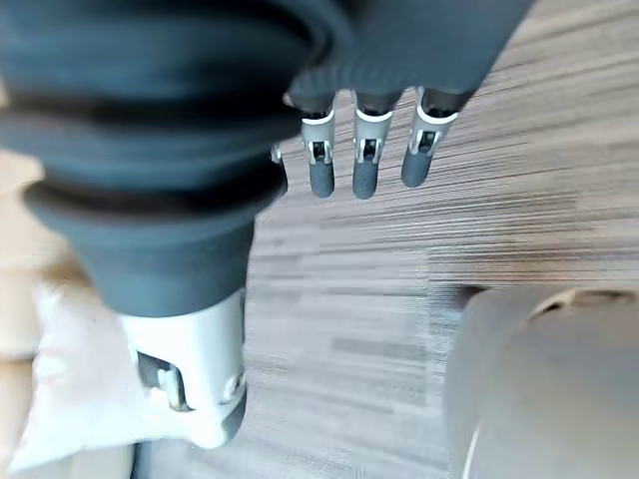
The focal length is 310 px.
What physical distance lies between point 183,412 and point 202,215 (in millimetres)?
69

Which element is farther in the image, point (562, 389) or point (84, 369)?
point (84, 369)

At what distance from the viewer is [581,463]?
0.482 ft

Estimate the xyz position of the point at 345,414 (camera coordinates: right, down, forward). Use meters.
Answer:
(0.084, 0.337, 0.670)

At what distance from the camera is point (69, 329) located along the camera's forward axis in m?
0.704

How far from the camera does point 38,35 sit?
0.037 meters

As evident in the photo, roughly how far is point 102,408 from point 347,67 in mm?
877

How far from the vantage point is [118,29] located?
1.45 inches

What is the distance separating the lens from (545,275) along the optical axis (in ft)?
1.771

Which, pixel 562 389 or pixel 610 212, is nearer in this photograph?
pixel 562 389

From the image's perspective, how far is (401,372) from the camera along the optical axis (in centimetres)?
62.7

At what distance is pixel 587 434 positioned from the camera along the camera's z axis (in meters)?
0.154

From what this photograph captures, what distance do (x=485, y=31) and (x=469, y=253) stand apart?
0.607 m

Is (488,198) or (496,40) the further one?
(488,198)

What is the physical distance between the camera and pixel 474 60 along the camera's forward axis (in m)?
0.066

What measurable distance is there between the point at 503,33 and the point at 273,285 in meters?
0.760

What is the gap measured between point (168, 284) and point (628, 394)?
8.45 inches

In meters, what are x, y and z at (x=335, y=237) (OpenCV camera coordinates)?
(0.070, -0.044, 0.735)

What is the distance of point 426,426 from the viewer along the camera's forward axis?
0.593 m

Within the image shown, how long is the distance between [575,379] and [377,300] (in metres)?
0.489

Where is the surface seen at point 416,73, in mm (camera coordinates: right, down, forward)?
(24, -39, 67)

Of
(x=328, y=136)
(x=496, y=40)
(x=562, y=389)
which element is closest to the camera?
(x=496, y=40)

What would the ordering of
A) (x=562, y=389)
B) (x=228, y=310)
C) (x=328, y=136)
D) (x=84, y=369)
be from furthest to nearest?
1. (x=84, y=369)
2. (x=562, y=389)
3. (x=328, y=136)
4. (x=228, y=310)
